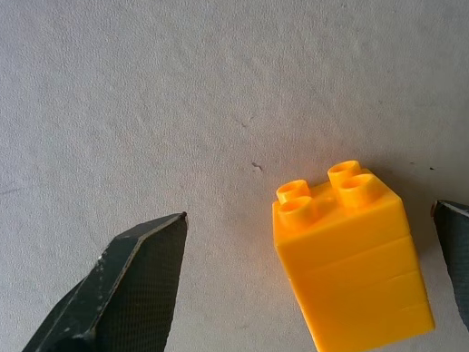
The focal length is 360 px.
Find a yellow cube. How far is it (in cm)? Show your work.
Position in the image: (344, 243)
Edge pixels: (289, 276), (411, 239)
Size in the image = √((411 − 289)² + (276 − 239)²) = 127 px
Actual size ≈ 2.9 cm
Distance from the camera = focal length × actual size ÷ size in the image = 360 × 2.9 ÷ 127 = 8.2 cm
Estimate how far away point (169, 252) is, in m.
0.088
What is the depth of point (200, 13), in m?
0.094
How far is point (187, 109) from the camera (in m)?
0.102
